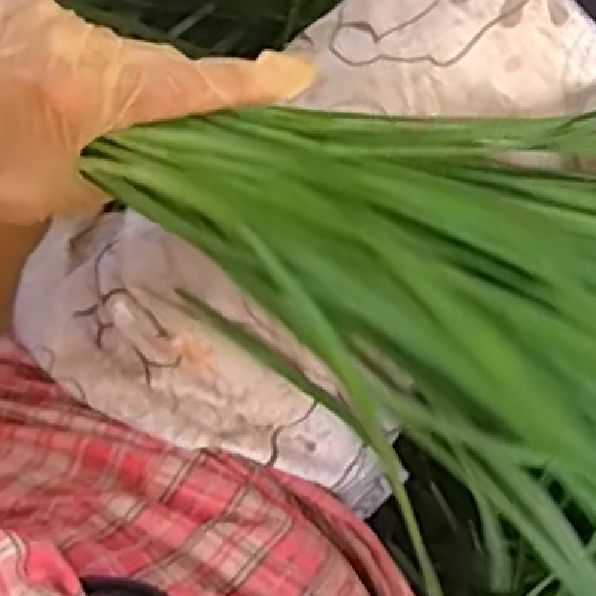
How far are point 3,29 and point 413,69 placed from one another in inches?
6.07

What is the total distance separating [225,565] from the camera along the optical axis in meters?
0.372

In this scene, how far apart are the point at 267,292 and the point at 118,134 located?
0.077 m

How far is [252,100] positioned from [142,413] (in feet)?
0.443

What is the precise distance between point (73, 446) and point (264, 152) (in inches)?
5.80

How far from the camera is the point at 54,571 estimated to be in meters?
0.322

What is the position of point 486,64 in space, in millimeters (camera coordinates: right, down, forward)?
(78, -97, 374)

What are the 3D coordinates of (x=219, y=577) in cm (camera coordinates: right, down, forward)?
(-2.7, 10.2, 37.2)

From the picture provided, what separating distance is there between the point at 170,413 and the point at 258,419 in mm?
35

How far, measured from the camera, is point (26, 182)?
0.346 metres

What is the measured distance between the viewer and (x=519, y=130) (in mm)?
350

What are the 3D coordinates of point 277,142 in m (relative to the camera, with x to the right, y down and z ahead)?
(-0.007, -0.054, 0.323)

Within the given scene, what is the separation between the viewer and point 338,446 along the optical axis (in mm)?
416

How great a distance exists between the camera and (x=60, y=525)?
1.240 ft

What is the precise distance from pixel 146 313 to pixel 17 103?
112mm

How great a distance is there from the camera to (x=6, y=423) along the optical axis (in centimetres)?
40.0

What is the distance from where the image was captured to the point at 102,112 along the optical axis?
327 millimetres

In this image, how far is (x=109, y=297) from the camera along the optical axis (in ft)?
1.337
